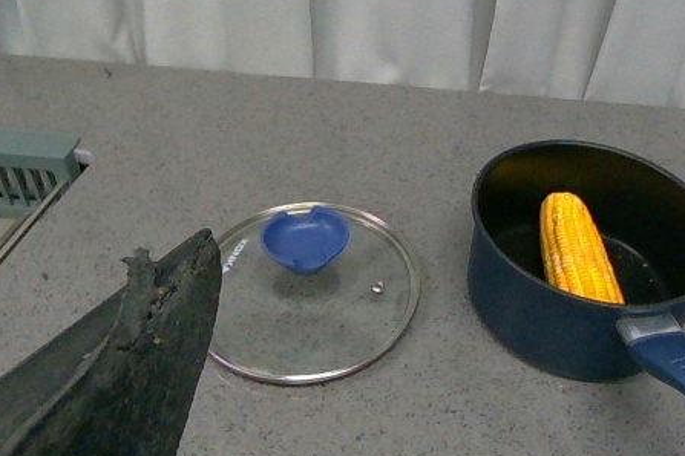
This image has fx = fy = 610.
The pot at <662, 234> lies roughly 41.7 cm from the fingertips.
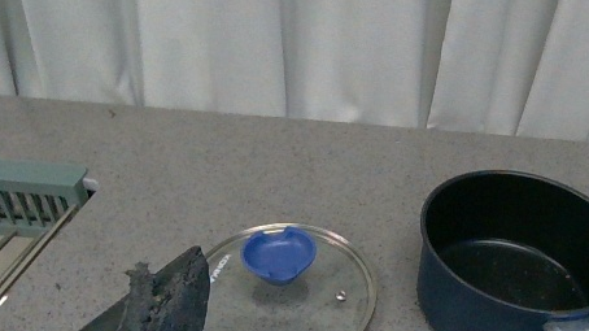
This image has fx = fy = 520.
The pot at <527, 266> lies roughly 42.8 cm from the fingertips.
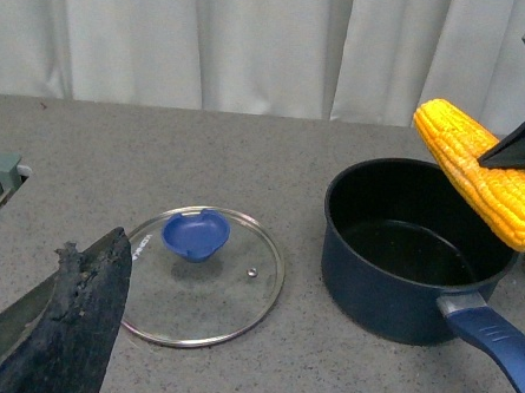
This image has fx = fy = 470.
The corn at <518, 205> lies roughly 24.8 cm from the fingertips.
